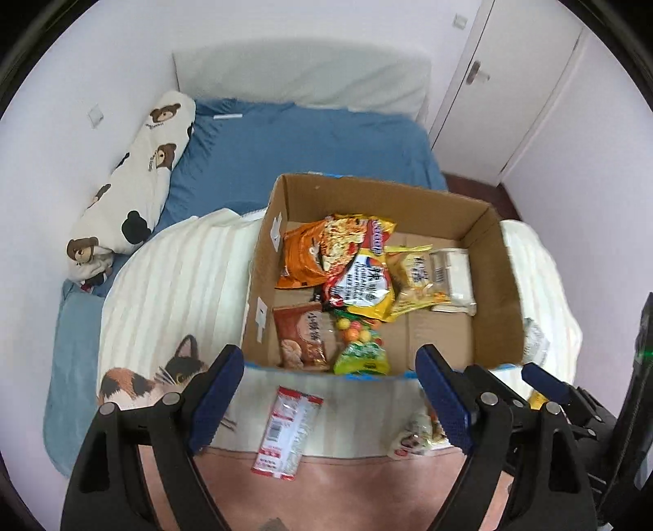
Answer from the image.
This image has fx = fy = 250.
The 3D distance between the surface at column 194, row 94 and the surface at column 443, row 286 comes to 1779 millimeters.
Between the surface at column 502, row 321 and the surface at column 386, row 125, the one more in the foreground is the surface at column 502, row 321.
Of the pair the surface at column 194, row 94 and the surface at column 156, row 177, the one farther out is the surface at column 194, row 94.
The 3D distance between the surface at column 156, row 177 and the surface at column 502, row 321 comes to 1169 millimeters.
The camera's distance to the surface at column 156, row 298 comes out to 325 millimeters.
